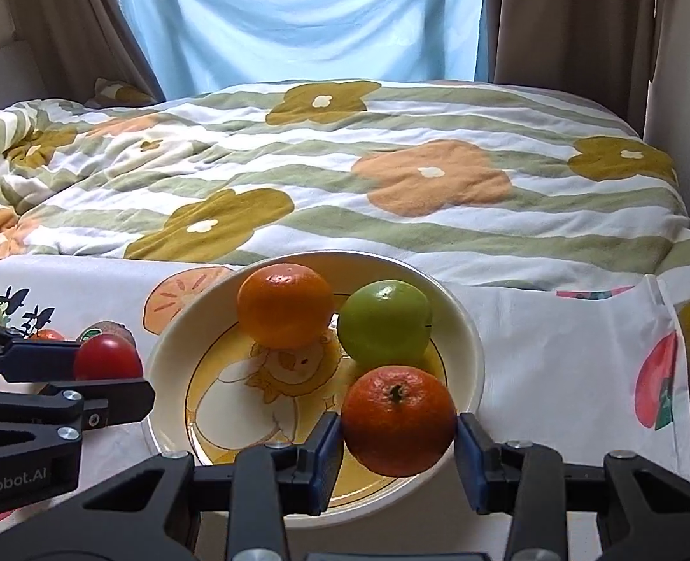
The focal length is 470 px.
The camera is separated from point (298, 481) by 3.8in.
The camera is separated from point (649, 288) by 11.2in.
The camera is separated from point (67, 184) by 41.9in.
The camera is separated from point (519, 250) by 25.7in.
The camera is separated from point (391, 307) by 10.4in.
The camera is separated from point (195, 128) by 45.6in.
